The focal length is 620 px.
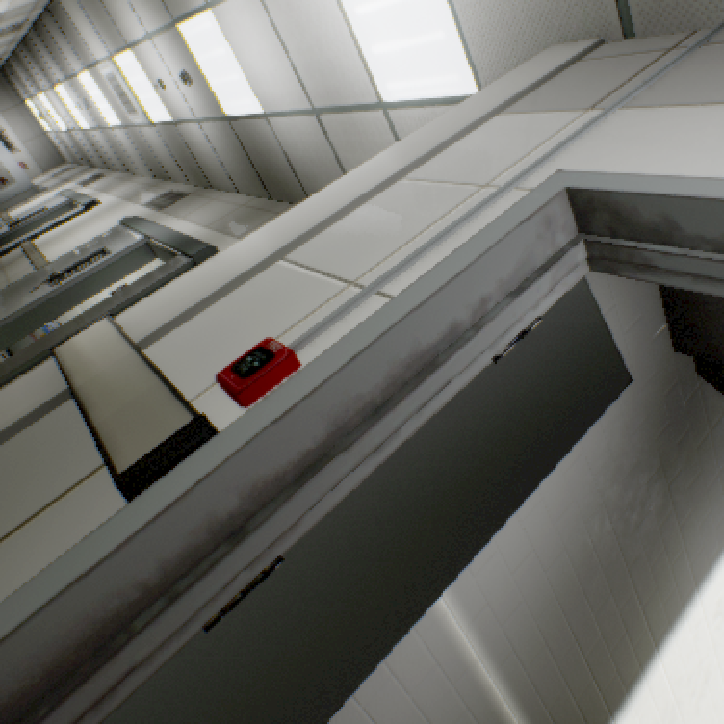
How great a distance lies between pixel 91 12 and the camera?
307 inches

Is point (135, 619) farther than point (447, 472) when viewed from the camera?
No

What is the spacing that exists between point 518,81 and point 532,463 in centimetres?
157

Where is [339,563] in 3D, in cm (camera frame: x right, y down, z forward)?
(-3, 40, 136)

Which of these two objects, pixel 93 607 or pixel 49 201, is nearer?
pixel 93 607

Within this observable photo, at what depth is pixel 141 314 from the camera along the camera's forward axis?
192 centimetres

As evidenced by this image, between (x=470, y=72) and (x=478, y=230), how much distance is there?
80.7 inches

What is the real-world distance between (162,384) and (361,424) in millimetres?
465

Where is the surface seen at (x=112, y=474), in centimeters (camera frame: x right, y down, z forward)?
(-44, 19, 123)

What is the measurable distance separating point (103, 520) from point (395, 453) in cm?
56

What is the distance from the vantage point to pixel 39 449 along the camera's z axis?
61.7 inches

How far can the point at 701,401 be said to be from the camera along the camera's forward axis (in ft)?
12.0

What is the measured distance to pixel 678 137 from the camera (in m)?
1.41

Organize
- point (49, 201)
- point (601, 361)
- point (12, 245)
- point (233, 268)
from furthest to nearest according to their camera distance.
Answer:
1. point (49, 201)
2. point (12, 245)
3. point (233, 268)
4. point (601, 361)

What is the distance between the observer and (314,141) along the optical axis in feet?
16.8

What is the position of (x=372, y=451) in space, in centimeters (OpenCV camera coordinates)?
(3, 17, 129)

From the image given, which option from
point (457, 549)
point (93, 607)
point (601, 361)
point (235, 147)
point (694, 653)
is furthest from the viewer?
point (235, 147)

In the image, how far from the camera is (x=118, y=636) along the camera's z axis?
45.1 inches

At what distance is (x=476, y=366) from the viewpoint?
4.65 ft

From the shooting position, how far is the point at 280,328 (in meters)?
1.53

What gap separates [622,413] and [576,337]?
1.89m

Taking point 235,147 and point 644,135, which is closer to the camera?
point 644,135

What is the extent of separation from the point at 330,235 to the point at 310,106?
11.0 ft
